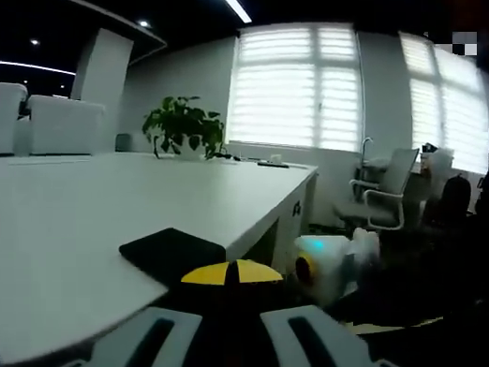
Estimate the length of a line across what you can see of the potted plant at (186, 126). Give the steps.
Physical size ~ 41.1 cm
Opposite edges: (142, 125), (223, 128)
Size in pixels = sqrt((223 - 142)**2 + (128 - 125)**2) = 81 px
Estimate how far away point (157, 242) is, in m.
0.116
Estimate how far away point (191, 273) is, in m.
0.084
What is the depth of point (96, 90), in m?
2.229
